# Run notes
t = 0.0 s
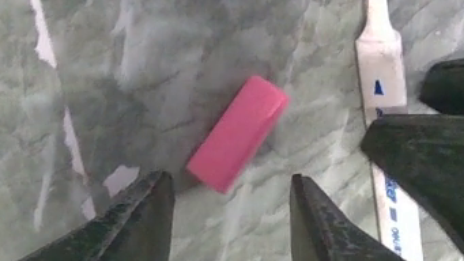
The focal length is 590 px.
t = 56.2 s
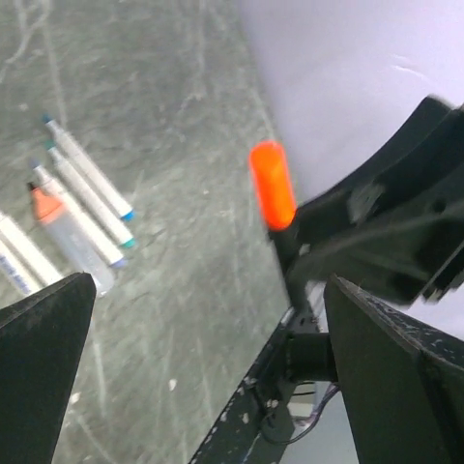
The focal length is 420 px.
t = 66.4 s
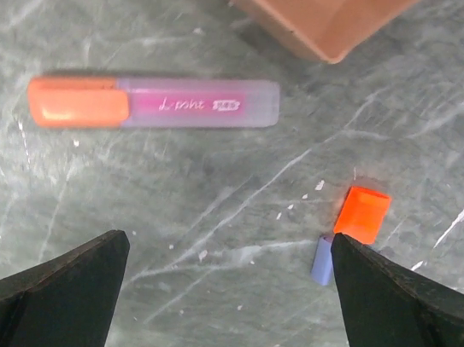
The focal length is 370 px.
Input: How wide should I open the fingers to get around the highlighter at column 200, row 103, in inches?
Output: approx. 1.0 inches
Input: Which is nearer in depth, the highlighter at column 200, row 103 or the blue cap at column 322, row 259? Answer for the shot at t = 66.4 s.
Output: the highlighter
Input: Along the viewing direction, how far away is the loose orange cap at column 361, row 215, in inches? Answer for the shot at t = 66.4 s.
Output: approx. 8.7 inches
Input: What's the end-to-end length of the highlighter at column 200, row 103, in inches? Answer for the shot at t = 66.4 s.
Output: approx. 4.6 inches
